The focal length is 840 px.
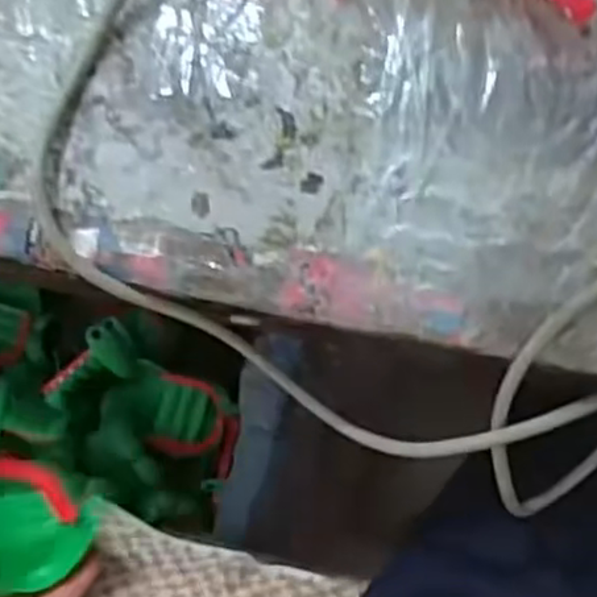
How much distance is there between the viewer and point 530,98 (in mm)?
395

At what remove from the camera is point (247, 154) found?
421 millimetres

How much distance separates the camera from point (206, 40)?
435 millimetres

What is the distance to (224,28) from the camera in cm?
43.5

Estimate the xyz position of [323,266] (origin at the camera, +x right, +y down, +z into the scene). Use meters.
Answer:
(0.012, -0.014, 0.403)

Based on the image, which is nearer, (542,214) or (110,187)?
(542,214)

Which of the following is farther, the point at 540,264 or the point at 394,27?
the point at 394,27

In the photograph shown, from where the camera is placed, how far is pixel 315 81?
421mm

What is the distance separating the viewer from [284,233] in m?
0.409

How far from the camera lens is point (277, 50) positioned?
0.427 meters

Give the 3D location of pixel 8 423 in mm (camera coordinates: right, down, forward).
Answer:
(-298, 131, 895)

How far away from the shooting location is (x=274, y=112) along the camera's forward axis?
422 millimetres

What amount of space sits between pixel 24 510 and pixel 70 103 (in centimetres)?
28.8

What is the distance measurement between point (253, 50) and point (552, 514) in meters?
0.299

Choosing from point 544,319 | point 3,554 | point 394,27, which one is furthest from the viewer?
point 3,554

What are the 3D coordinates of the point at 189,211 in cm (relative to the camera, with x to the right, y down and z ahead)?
(-5.2, -4.1, 42.1)

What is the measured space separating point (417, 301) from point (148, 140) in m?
0.155

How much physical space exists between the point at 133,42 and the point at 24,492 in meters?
0.318

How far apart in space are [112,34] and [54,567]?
323mm

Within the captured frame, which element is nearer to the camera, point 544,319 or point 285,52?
point 544,319

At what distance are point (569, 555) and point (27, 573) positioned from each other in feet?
1.120

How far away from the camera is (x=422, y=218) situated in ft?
1.298

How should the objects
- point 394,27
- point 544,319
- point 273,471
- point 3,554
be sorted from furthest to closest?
1. point 273,471
2. point 3,554
3. point 394,27
4. point 544,319
